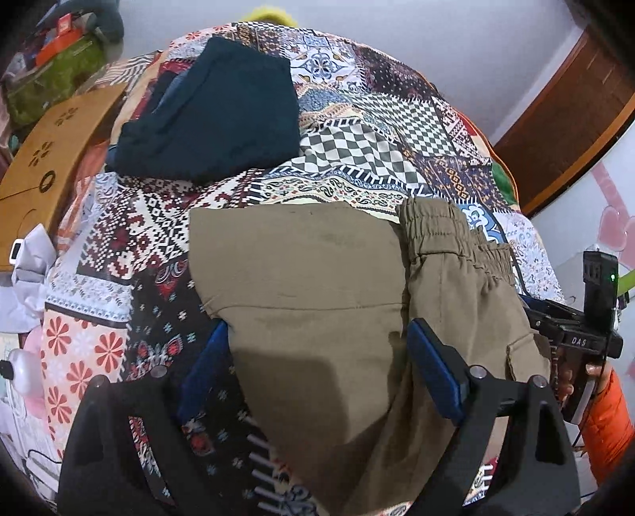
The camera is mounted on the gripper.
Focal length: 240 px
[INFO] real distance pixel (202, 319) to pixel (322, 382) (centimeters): 8.5
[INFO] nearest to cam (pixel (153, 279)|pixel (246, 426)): pixel (246, 426)
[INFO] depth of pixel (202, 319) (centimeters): 13.6
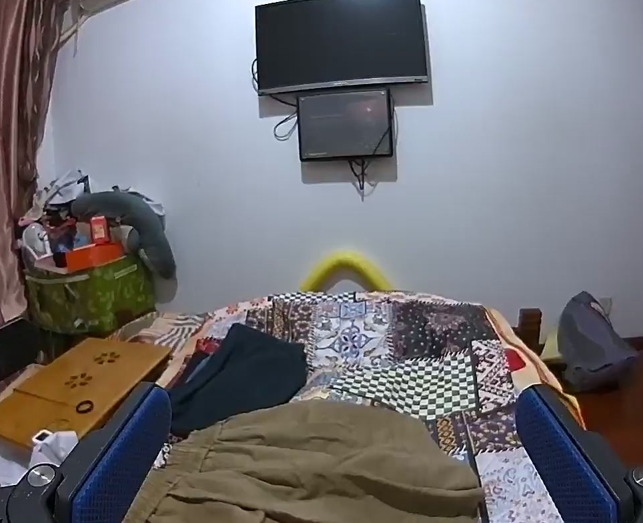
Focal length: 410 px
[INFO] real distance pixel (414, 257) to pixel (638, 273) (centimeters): 117.0
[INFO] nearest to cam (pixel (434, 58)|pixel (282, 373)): pixel (282, 373)
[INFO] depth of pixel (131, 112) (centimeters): 190.3
